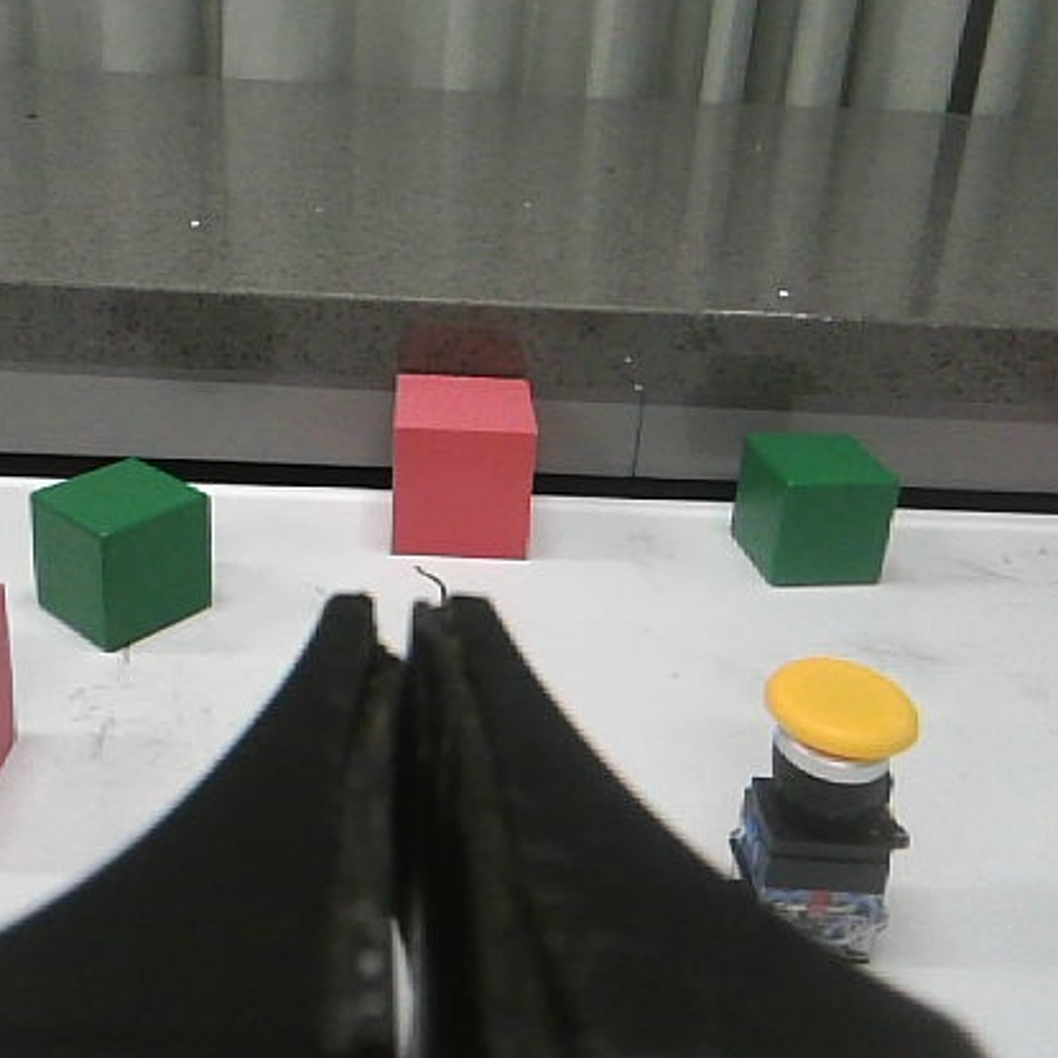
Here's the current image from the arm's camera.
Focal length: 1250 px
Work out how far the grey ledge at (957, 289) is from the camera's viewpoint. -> Approximately 61.0 cm
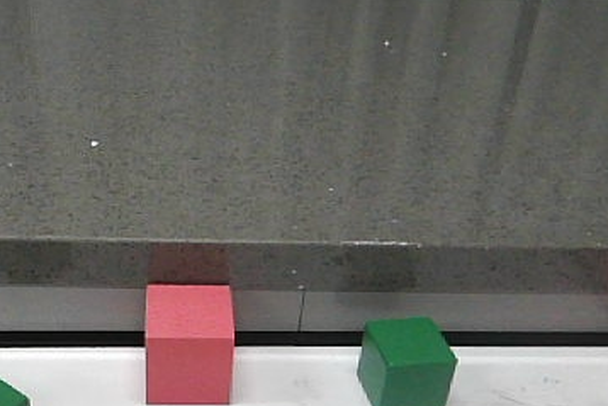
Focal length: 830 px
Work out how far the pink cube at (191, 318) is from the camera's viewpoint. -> Approximately 55.9 cm
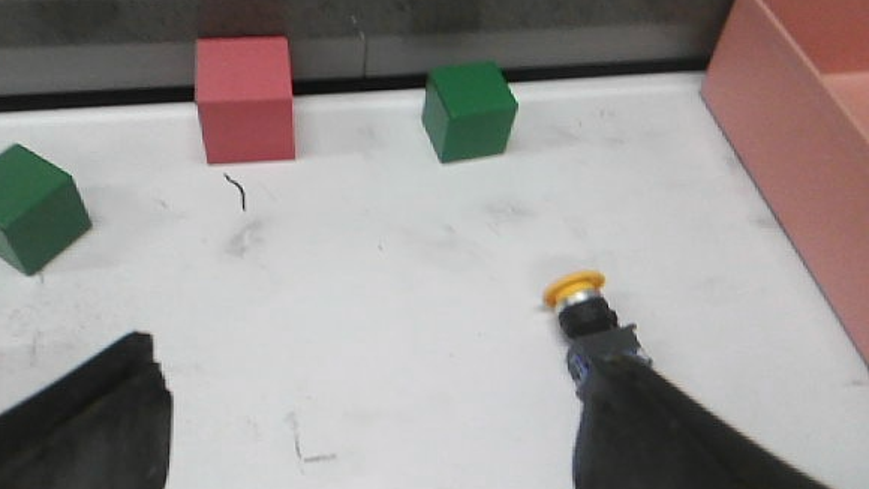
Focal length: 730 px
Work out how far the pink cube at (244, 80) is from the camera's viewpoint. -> Approximately 46.5 cm
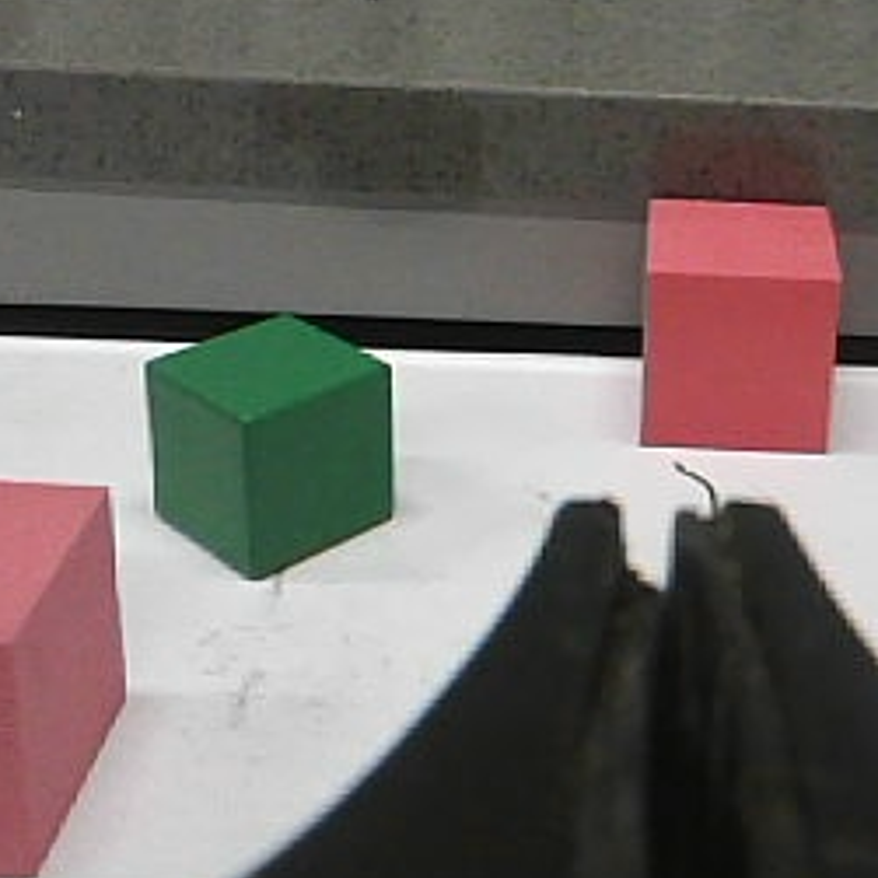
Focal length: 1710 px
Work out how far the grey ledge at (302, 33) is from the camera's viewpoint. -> Approximately 60.6 cm
